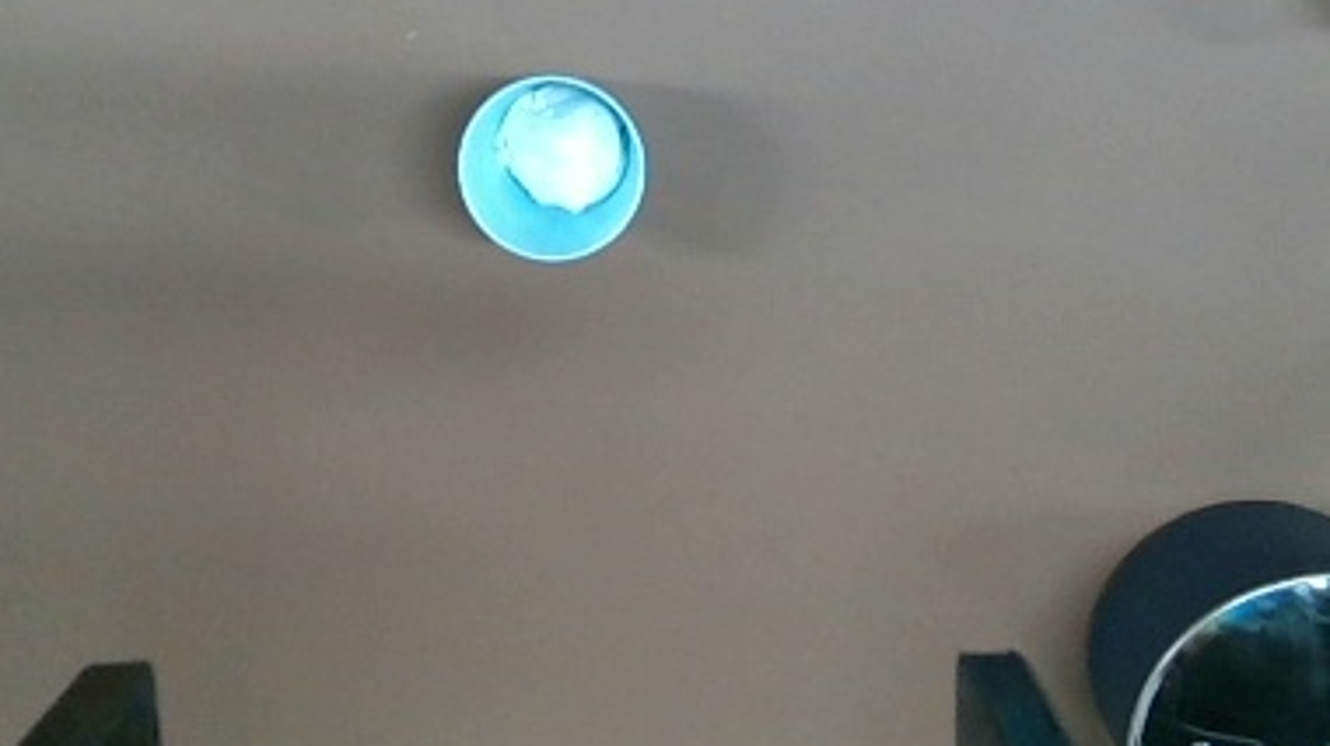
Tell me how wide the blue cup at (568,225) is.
82 millimetres.
